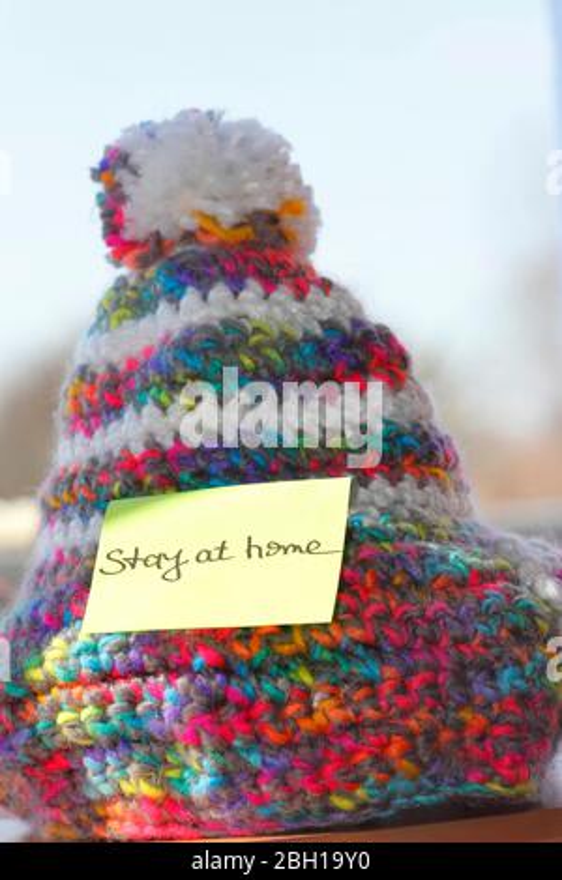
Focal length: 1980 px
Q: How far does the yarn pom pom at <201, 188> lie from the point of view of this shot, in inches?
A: about 24.6 in
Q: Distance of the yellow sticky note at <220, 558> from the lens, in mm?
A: about 580 mm
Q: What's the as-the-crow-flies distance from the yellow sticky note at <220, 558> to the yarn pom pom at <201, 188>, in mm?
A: about 123 mm
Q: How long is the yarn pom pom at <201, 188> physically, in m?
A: about 0.069 m
